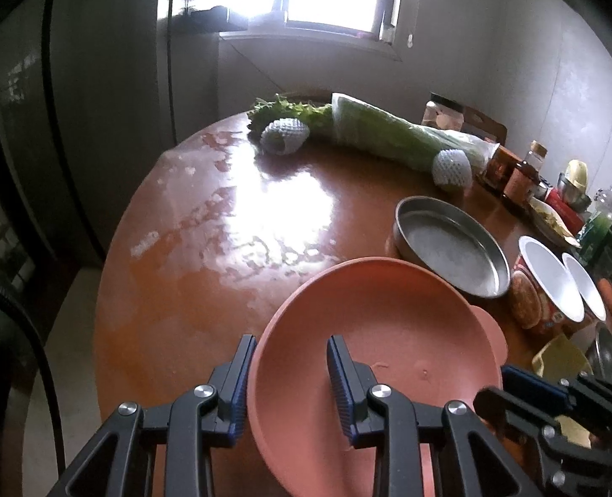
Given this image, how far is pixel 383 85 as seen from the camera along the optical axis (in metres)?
1.126

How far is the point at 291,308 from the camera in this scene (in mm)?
122

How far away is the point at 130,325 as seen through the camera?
13.6cm

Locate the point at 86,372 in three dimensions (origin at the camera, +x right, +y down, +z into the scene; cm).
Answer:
(-89.1, 47.7, 66.7)

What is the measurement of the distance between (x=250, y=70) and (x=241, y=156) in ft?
3.486

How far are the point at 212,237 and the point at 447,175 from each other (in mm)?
317

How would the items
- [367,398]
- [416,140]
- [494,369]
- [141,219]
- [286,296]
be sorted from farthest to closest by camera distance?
[416,140]
[141,219]
[286,296]
[494,369]
[367,398]

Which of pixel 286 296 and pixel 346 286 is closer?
pixel 346 286

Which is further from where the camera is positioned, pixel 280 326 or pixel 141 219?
pixel 141 219

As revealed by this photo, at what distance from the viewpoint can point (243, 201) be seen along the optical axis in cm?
25.0

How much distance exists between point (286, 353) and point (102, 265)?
4.455ft

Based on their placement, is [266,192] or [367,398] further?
[266,192]

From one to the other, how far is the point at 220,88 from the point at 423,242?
1.290 metres

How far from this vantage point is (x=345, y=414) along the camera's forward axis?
73mm

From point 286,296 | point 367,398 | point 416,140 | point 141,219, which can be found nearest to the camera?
point 367,398

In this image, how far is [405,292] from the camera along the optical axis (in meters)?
0.155

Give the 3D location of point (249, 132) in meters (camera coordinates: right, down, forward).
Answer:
(-0.096, -0.207, 0.416)

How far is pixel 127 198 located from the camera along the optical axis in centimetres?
77.4

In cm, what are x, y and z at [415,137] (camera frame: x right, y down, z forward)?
(16.5, -17.0, 33.9)

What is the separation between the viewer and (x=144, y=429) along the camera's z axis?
5.4 centimetres

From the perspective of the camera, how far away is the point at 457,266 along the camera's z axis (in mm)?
224

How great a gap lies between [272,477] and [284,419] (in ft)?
0.129
